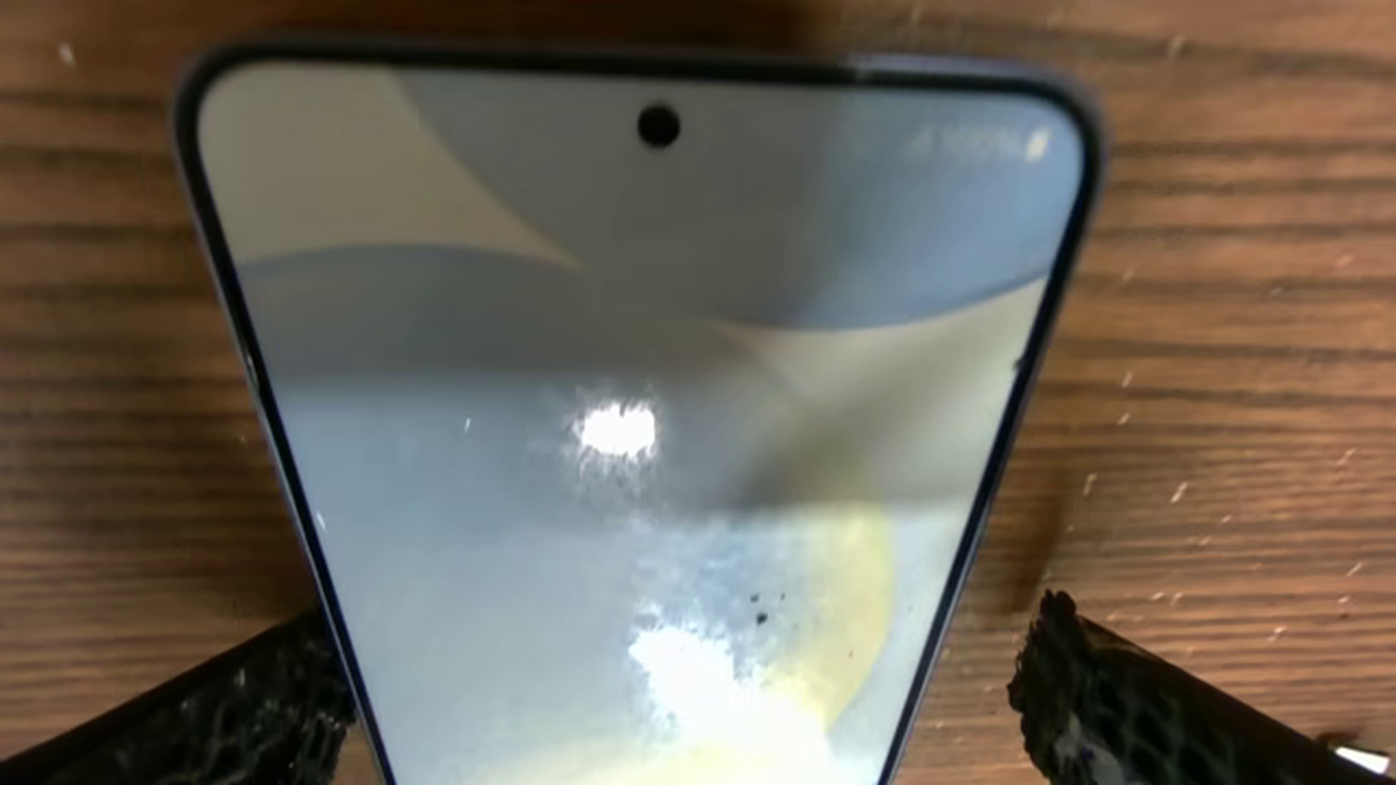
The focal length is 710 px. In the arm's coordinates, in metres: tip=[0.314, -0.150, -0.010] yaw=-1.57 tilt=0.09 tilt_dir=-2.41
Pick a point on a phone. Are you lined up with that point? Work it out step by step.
Phone: at (642, 293)
Spot straight below the gripper: (692, 644)
Gap right in the image ≈ -0.006 m
Gap up in the image ≈ 0.052 m
Image right, in the arm's axes = (cos(yaw), sin(yaw)) = (cos(-1.57), sin(-1.57)) = (0.001, -1.000)
Image up, in the arm's axes = (-sin(yaw), cos(yaw)) = (1.000, 0.001)
Move = gap right × image right + gap up × image up = -0.006 × (0.001, -1.000) + 0.052 × (1.000, 0.001) = (0.052, 0.006) m
New position = tip + move = (0.314, -0.150) + (0.052, 0.006) = (0.366, -0.144) m
Distance to move = √(0.052² + 0.006²) = 0.052 m
Lined up (within 0.02 m)? 0.052 ≥ 0.02, so no
